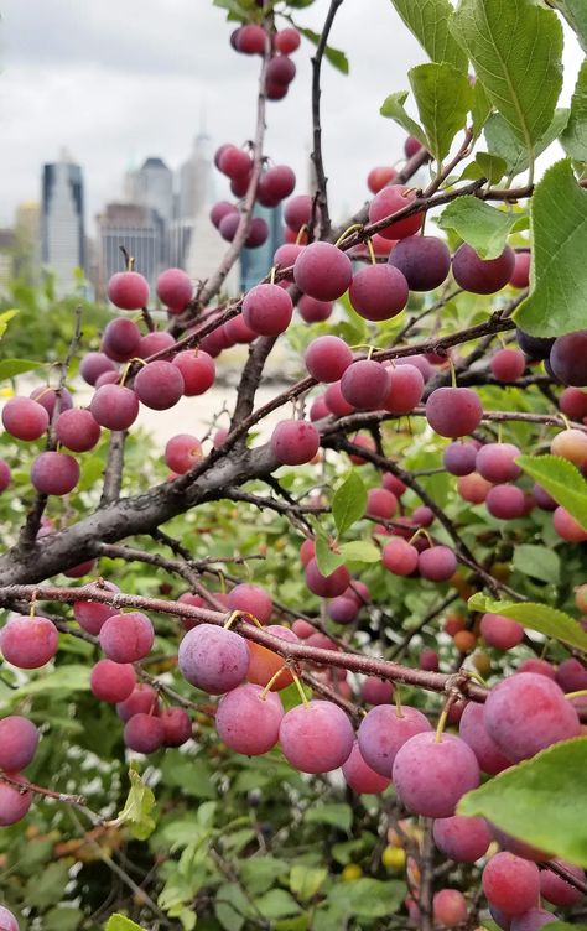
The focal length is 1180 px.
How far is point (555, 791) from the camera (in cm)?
27.5
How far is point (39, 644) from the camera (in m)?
0.420
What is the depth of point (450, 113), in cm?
39.1
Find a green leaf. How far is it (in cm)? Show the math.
Pixel: (441, 103)
Endpoints: (436, 62), (441, 161)
Apparent span = √((441 − 436)² + (161 − 62)²) = 99 px
Real span ≈ 3.3 cm
Distance from the camera = focal length × real span ÷ apparent span = 1180 × 3.3 ÷ 99 = 39.3 cm
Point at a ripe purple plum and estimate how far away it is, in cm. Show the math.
Pixel: (529, 716)
Endpoints: (484, 713), (577, 717)
Apparent span = √((577 − 484)² + (717 − 713)²) = 93 px
Real span ≈ 2.4 cm
Distance from the camera = focal length × real span ÷ apparent span = 1180 × 2.4 ÷ 93 = 30.5 cm
